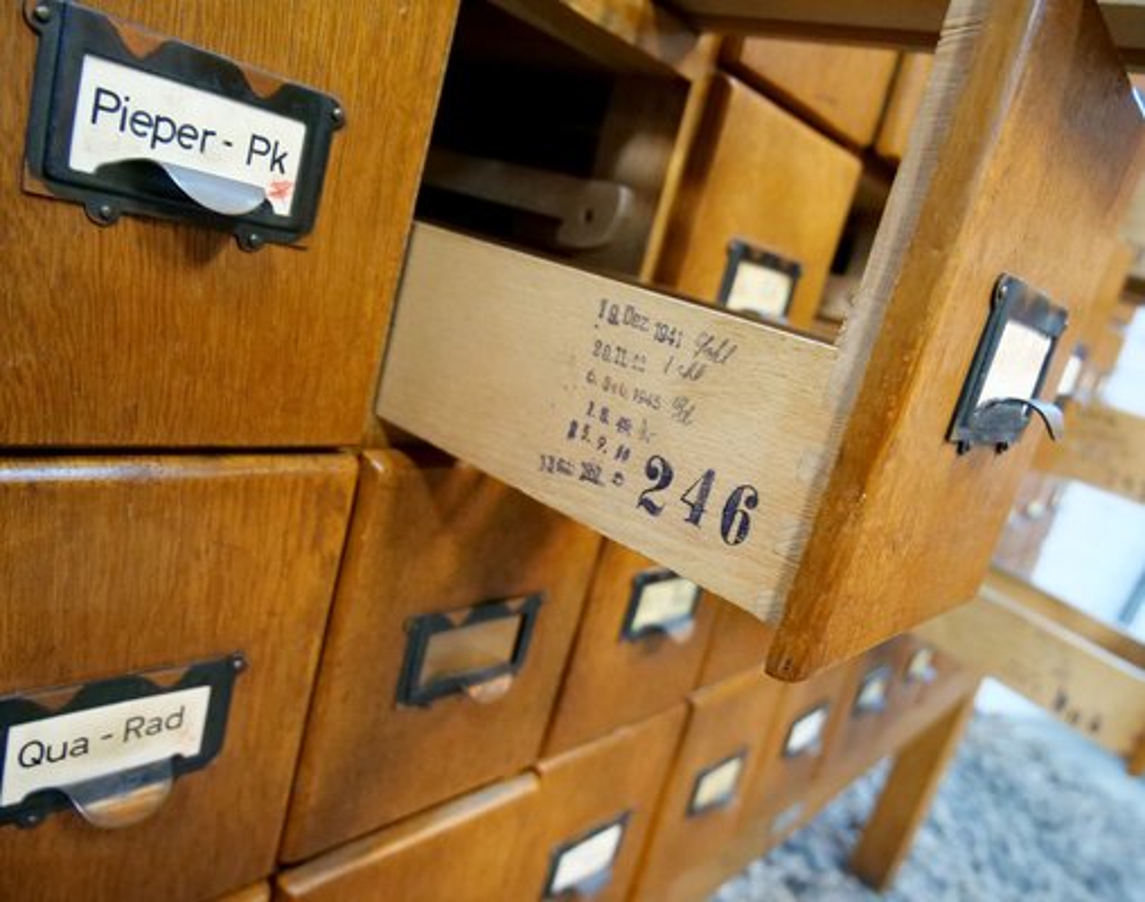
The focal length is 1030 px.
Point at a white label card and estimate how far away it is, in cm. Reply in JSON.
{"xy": [183, 134], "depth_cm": 28.0}
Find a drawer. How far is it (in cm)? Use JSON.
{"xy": [436, 646], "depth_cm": 42.9}
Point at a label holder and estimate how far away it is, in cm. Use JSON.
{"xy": [986, 357], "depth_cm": 27.9}
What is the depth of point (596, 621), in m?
0.504
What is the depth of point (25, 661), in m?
0.305
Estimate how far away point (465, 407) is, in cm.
34.8
